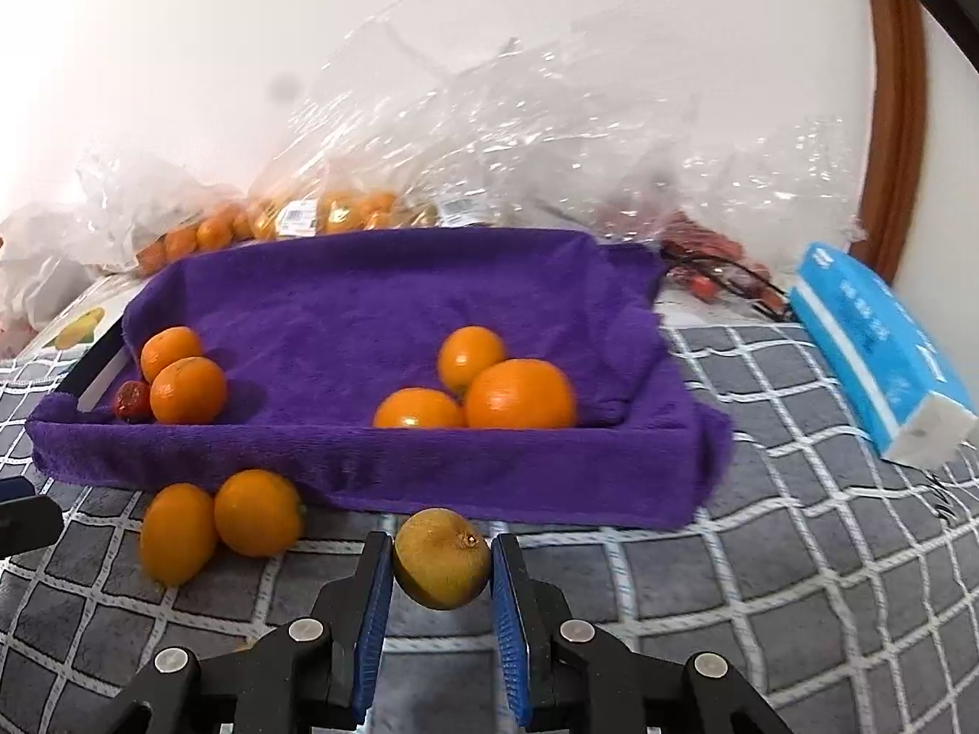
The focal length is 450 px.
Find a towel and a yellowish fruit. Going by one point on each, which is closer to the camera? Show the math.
Towel: pixel (314, 326), depth: about 26.4 cm
Yellowish fruit: pixel (442, 555), depth: about 10.5 cm
Comparison: 10.5 < 26.4
Closer to the camera: yellowish fruit
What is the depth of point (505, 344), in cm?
23.8
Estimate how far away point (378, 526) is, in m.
0.166
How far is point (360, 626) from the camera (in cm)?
7.9
